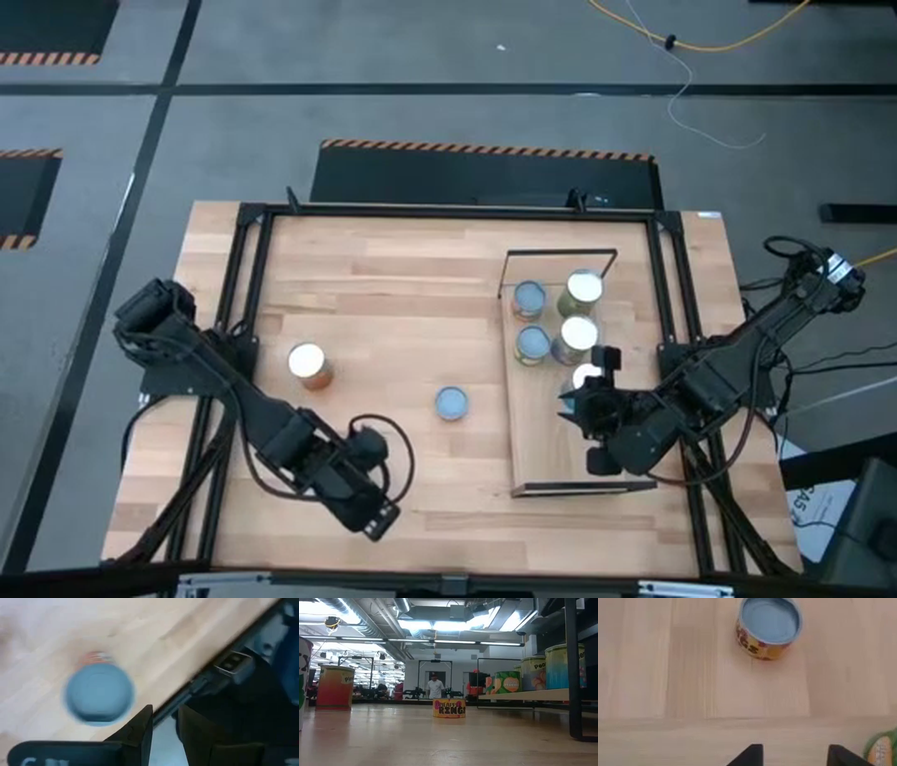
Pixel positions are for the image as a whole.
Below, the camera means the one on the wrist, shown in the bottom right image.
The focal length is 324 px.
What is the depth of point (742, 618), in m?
0.308
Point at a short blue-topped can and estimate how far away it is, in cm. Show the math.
Pixel: (769, 623)
Endpoints: (743, 646), (789, 598)
Apparent size = √((789 - 743)² + (646 - 598)²) = 66 px
Actual size ≈ 6.9 cm
Distance from the camera = focal length × actual size / apparent size = 324 × 6.9 / 66 = 33.9 cm
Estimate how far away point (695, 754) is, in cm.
24.0
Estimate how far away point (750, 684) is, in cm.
32.2
